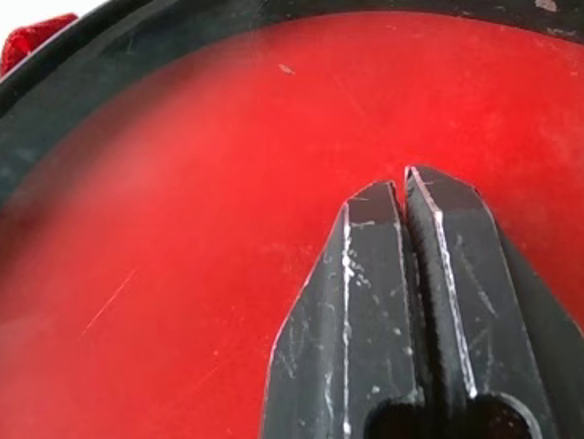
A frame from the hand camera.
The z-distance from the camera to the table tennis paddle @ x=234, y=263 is 114 mm.
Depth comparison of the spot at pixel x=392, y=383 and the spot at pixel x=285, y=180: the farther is the spot at pixel x=285, y=180.
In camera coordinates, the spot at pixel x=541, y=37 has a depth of 124 mm.
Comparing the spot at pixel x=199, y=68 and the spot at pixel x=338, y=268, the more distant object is the spot at pixel x=199, y=68.
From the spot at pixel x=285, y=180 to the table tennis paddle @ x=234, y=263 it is 18 mm.
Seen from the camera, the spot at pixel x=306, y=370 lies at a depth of 64 mm.
